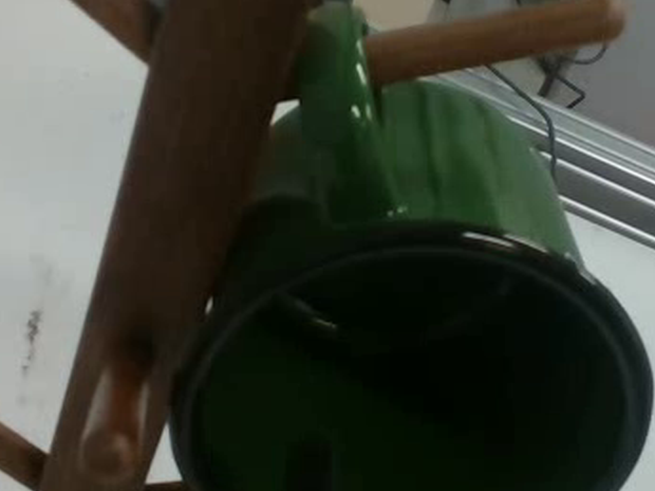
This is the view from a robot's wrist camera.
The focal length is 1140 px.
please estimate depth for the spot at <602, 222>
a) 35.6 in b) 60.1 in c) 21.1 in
a
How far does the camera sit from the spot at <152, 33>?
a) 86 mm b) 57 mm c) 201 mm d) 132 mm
c
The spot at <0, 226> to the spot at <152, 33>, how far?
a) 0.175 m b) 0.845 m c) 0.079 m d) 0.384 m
d
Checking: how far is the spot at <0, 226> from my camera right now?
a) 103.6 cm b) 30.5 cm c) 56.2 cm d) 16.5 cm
c
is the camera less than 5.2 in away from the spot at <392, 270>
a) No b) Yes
a
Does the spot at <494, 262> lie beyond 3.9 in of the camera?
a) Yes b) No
a
